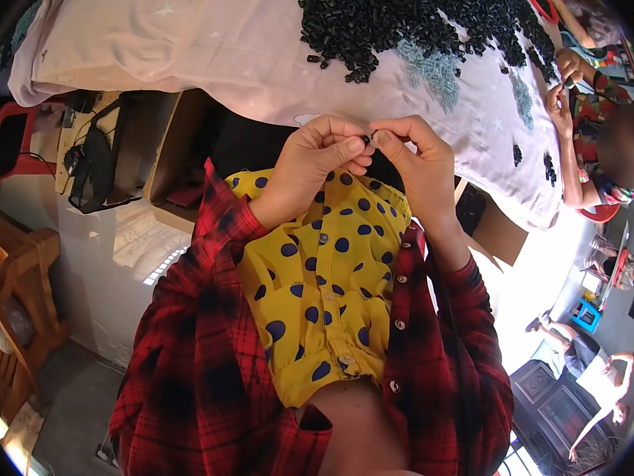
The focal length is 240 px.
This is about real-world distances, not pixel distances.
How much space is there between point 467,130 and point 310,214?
0.306 metres

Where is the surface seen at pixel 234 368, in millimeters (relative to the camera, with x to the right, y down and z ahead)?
(-56, 90, 144)

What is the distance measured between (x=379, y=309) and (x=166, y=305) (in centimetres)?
23.9

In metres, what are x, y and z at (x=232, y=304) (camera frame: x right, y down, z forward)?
(-0.069, 0.055, 0.186)

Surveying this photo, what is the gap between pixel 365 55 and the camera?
26.2cm

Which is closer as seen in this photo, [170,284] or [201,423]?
[201,423]

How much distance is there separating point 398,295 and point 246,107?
1.136 ft

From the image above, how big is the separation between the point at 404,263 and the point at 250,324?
0.225 m

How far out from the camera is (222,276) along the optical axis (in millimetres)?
210

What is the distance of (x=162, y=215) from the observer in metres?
0.604

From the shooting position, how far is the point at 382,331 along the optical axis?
21.4 centimetres

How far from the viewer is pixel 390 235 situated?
354mm

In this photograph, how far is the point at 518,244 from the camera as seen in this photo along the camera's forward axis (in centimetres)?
73.8

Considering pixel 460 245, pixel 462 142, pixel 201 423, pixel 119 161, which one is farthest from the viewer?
pixel 119 161

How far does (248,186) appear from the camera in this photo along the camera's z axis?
346mm

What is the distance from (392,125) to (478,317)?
0.289 metres

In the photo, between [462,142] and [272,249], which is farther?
[462,142]

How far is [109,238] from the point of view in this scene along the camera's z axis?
1.241 m

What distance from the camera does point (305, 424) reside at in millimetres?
133

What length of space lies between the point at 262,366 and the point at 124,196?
3.024ft

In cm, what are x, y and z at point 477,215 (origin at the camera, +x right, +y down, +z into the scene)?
(76.9, -10.8, 98.4)

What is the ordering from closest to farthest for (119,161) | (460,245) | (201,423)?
(201,423) → (460,245) → (119,161)
